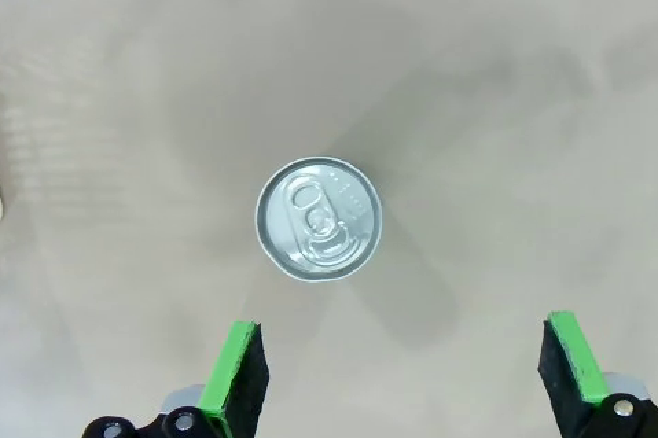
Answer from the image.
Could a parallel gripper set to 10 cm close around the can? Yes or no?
yes
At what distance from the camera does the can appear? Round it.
approximately 20 cm
